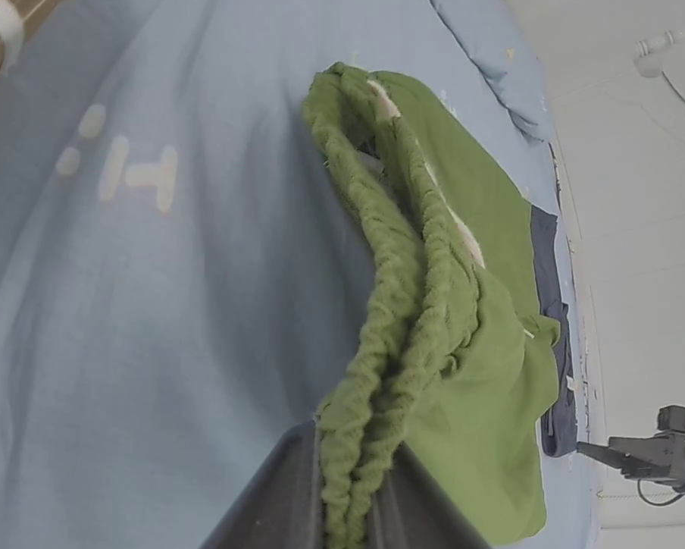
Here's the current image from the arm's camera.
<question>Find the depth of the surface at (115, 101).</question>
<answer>Approx. 137 mm</answer>
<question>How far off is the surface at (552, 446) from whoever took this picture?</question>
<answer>Approx. 511 mm</answer>
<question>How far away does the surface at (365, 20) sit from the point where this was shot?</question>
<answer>Approx. 327 mm</answer>
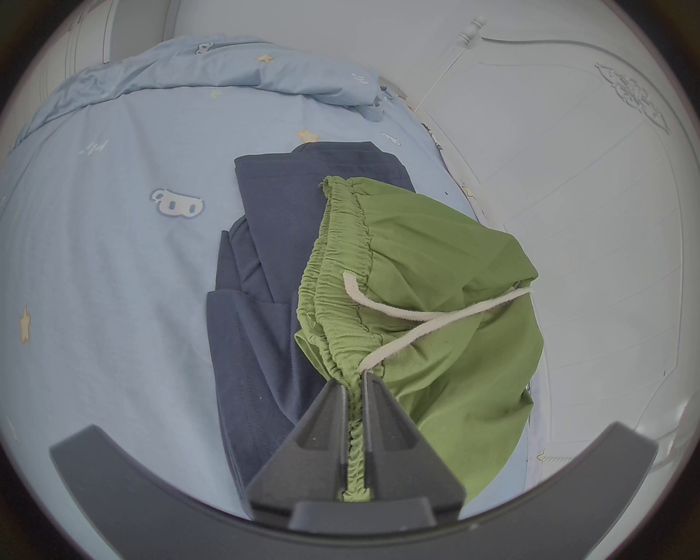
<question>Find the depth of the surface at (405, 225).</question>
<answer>Approx. 144 mm</answer>
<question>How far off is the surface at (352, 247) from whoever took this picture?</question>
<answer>Approx. 129 mm</answer>
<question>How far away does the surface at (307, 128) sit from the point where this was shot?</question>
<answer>Approx. 245 mm</answer>
